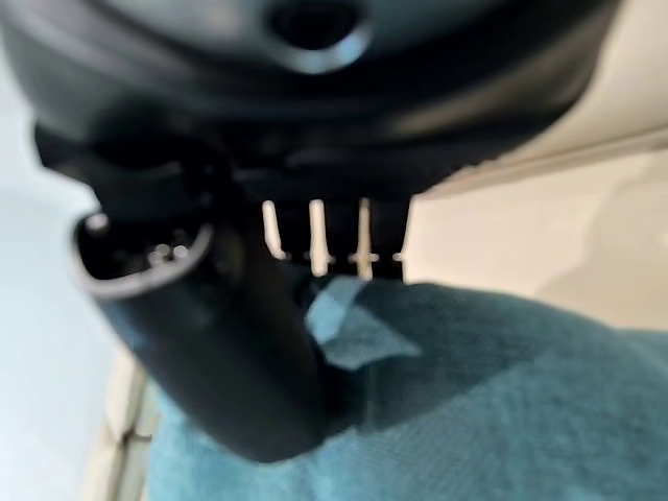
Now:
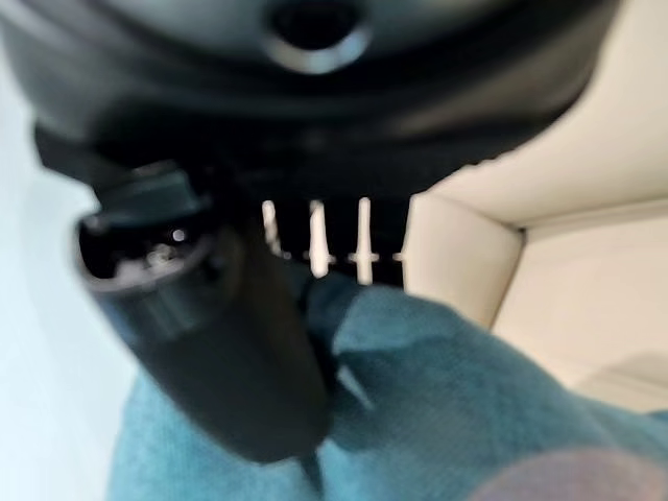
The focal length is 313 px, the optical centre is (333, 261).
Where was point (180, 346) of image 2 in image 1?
on the gripper
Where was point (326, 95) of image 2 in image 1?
on the gripper
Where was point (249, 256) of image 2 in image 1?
on the gripper
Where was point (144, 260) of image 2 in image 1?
on the gripper
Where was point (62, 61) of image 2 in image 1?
on the gripper
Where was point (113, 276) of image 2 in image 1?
on the gripper
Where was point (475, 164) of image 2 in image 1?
on the gripper
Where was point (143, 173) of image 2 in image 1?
on the gripper
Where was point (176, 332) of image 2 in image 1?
on the gripper
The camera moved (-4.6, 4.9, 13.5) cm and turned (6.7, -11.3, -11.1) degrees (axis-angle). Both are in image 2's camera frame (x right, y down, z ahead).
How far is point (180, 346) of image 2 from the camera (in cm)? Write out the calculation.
In image 1: it moves with the camera, so can't triangulate
Estimated depth ≈ 6.7 cm
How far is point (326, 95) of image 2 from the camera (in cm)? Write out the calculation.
In image 1: it moves with the camera, so can't triangulate
Estimated depth ≈ 5.2 cm
